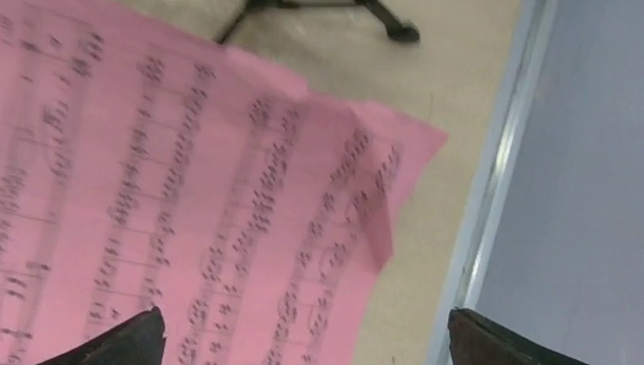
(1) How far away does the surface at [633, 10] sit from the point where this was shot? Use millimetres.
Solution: Roughly 335 millimetres.
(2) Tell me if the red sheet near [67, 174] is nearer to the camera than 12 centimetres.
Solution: Nope.
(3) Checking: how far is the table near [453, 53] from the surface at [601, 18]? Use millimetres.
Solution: Roughly 106 millimetres.
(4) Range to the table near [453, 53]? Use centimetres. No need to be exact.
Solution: Roughly 34 centimetres.
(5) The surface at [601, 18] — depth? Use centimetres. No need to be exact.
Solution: Roughly 36 centimetres.
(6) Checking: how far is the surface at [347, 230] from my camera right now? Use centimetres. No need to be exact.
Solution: Roughly 31 centimetres.
